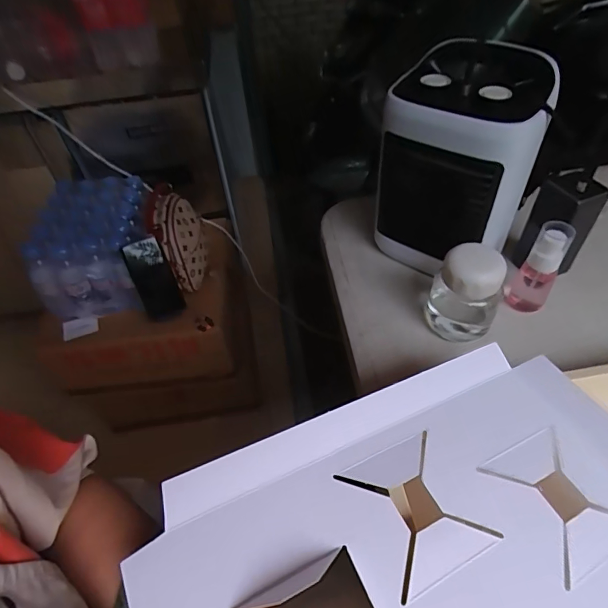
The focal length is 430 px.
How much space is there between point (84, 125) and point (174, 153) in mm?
222

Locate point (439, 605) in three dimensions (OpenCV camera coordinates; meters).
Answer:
(0.083, 0.186, 0.263)

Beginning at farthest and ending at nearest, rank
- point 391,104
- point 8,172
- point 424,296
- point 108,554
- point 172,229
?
1. point 8,172
2. point 172,229
3. point 424,296
4. point 391,104
5. point 108,554

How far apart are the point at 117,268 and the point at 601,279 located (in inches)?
34.98

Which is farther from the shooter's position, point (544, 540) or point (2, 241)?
point (2, 241)

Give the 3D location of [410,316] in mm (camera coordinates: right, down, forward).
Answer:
(134, 16, 536)

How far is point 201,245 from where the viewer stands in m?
1.01

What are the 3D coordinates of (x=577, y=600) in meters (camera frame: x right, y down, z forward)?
(0.173, 0.188, 0.270)

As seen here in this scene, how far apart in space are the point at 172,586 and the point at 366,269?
412 millimetres

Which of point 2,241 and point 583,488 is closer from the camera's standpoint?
point 583,488

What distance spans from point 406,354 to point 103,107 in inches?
37.30

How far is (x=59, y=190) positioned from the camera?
43.87 inches

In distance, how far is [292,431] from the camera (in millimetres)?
316

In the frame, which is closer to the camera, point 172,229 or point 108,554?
point 108,554

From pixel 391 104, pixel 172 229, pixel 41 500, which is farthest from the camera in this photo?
pixel 172 229

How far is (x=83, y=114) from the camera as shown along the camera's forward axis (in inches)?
39.81

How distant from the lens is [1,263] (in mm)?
1297

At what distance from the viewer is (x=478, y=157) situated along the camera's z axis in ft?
1.46

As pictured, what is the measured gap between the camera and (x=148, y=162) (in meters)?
1.16

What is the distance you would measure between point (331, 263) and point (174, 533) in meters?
0.42

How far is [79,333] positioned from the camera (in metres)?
0.97

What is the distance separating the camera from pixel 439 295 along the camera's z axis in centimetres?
52.3

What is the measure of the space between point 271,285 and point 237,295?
2.794ft
